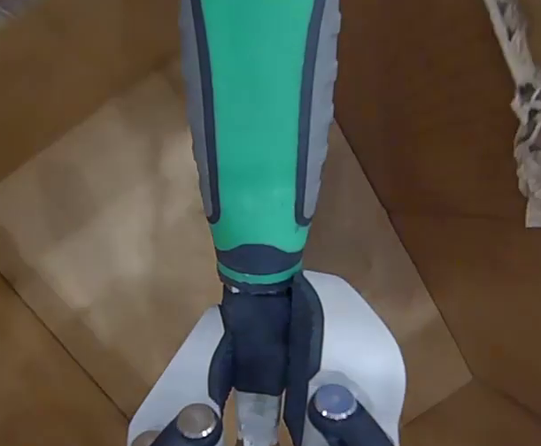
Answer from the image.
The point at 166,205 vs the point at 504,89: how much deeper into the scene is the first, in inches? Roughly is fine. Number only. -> 5
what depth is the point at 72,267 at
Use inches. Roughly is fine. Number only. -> 10
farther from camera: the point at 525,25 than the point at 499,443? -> no
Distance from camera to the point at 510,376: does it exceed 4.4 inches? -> yes
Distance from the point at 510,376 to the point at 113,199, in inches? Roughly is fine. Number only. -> 10
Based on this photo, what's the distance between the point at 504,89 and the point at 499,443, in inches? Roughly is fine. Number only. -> 9
